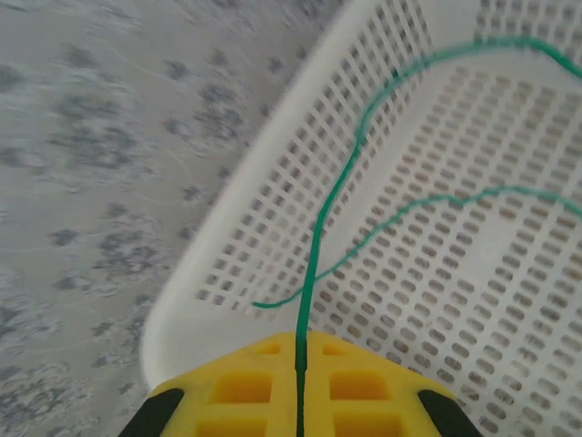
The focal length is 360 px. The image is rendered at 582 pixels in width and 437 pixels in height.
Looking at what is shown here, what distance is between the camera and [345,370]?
7.1cm

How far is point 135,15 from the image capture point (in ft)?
0.580

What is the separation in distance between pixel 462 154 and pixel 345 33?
0.407 feet

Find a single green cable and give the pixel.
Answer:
[332,196]

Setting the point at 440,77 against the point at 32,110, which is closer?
the point at 32,110

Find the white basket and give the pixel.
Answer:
[273,155]

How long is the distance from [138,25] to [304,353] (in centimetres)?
18.4

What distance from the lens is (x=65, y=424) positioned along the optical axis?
0.267m

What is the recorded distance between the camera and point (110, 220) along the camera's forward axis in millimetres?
219

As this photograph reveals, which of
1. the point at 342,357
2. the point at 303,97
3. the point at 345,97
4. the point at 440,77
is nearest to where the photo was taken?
the point at 342,357

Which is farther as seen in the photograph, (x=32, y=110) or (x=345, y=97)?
(x=345, y=97)

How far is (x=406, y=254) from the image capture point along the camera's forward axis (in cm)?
25.9

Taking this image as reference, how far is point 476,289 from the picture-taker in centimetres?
23.3

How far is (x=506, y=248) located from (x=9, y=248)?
0.291 meters

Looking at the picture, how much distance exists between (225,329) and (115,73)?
0.159 metres

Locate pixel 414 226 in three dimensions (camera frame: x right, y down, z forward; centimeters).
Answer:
(8.7, 0.5, 26.2)

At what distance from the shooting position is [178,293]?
0.201 meters

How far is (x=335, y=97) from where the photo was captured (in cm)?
22.9

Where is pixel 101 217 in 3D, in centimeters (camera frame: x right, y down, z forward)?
(-11.6, -0.1, 21.3)
